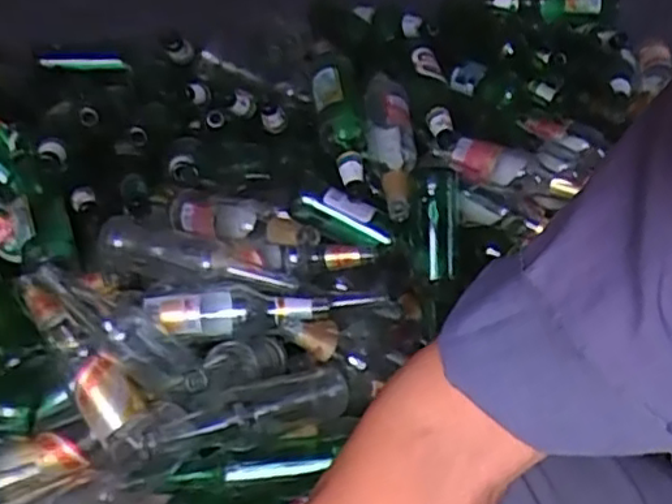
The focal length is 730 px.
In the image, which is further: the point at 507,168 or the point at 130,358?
the point at 507,168

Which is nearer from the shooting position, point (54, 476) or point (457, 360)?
point (457, 360)

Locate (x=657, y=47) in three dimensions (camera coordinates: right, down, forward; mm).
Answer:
(632, -404, 1386)

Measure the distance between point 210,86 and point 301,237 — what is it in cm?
36.2

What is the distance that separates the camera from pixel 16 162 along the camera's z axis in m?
1.046

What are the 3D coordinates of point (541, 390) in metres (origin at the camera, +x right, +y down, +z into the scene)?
(0.080, 0.054, 0.279)

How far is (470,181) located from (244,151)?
0.336 metres

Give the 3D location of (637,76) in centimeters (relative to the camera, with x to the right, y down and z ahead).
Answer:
(54.0, -31.6, 126.4)

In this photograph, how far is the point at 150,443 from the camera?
2.383 feet

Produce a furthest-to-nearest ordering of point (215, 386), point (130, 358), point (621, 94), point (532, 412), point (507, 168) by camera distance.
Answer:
1. point (621, 94)
2. point (507, 168)
3. point (130, 358)
4. point (215, 386)
5. point (532, 412)

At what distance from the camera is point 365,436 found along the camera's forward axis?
31.3 cm

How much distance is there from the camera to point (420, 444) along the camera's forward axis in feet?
0.994

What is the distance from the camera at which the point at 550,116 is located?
3.967 feet

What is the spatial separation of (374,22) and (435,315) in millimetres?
576

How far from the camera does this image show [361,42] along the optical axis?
1231 mm

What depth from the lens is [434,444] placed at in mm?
303

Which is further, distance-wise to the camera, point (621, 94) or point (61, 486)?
point (621, 94)

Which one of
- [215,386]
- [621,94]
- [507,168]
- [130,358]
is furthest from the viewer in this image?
[621,94]

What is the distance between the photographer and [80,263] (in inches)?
37.87

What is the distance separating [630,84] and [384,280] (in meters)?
0.600

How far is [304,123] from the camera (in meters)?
1.143

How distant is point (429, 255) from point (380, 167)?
0.143 metres

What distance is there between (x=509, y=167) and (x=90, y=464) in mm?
695
